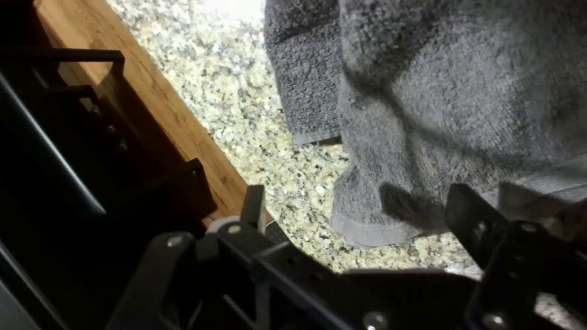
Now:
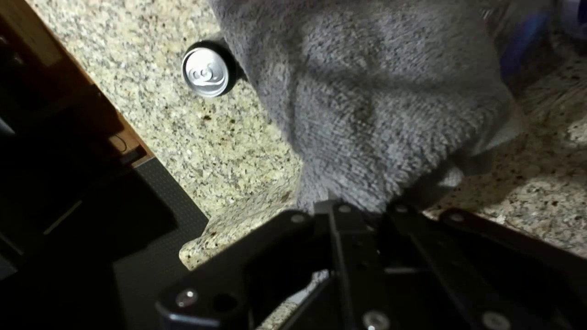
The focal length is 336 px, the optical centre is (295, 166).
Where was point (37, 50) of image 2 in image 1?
[141, 135]
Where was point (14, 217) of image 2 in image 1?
[94, 311]
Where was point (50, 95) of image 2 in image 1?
[150, 178]
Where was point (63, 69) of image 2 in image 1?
[162, 151]
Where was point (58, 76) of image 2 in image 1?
[158, 158]
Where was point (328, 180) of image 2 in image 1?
moved
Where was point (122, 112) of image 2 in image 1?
[212, 130]
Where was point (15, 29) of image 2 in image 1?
[124, 117]
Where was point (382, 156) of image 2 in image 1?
moved
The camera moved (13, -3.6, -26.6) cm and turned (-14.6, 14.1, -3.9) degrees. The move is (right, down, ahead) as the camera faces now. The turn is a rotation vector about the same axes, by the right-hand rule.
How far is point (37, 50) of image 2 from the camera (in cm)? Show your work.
Match in image 1: (141, 135)
Lens distortion: small
Without the rotation = (141, 135) rotated by (14.6, -14.1, 3.9) degrees = (15, 14)
Shift in y = 14 - 50 = -36 px
Pixels from centre = 14 - 166 = -152 px
Depth = (focal length · move down - pixels from centre · move ahead) / shift = (336 · (-3.6) - (-152) · (-26.6)) / (-36) = (-1209.6 - 4043.2) / (-36) = -5252.8 / (-36) = 145.9 cm
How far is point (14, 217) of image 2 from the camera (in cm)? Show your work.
Match in image 1: (94, 311)
Lens distortion: small
Without the rotation = (94, 311) rotated by (14.6, -14.1, 3.9) degrees = (-26, 218)
Shift in x = -26 - 14 = -40 px
Pixels from centre = -26 - 295 = -321 px
Depth = (focal length · move right - pixels from centre · move ahead) / shift = (336 · 13 - (-321) · (-26.6)) / (-40) = (4368 - 8538.6) / (-40) = -4170.6 / (-40) = 104.3 cm
